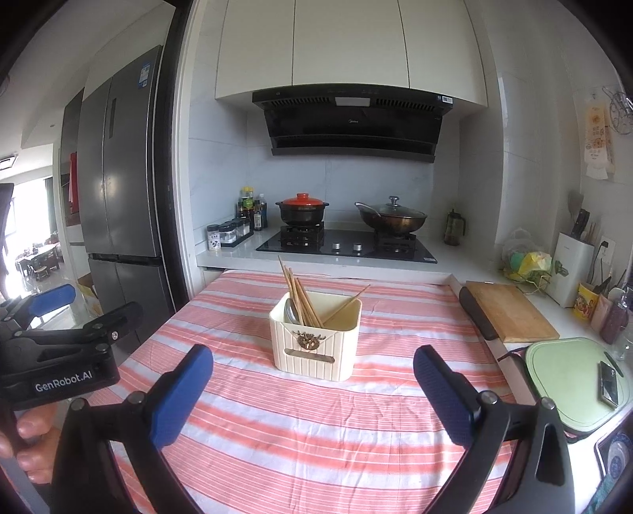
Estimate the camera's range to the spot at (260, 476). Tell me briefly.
The spot at (260, 476) is at a depth of 25.1 cm.

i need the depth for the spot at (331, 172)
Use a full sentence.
As far as I can tell, the spot at (331, 172) is 129.0 cm from the camera.

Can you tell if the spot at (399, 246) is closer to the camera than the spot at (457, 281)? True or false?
False

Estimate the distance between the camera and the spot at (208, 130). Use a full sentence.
The range from the camera to the spot at (208, 130) is 89.1 cm.

